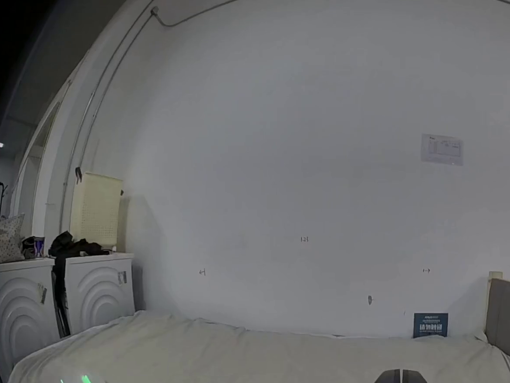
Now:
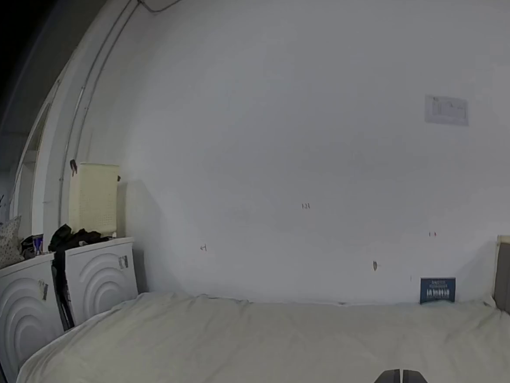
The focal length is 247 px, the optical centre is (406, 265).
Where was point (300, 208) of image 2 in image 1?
[298, 241]
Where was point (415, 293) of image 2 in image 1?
[408, 328]
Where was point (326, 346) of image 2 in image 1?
[322, 377]
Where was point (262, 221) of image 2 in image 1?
[261, 251]
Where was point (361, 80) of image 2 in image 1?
[361, 118]
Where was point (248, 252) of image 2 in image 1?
[247, 280]
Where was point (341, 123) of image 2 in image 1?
[341, 160]
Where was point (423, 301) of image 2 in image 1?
[416, 336]
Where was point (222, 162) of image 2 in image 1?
[224, 189]
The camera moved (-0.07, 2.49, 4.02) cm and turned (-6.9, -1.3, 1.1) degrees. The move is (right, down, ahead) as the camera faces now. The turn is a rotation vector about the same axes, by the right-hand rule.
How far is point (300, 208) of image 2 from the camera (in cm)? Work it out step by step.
Same point in image 1: (298, 241)
Lens distortion: too large to triangulate
Estimated depth ≈ 109.4 cm
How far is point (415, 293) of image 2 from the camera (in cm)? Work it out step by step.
Same point in image 1: (408, 328)
Lens distortion: small
Without the rotation = (408, 328) rotated by (6.9, 1.3, -1.1) degrees = (414, 297)
Disparity in y = 297 - 293 = 4 px, too small to triangulate
Estimated depth ≈ 121.2 cm
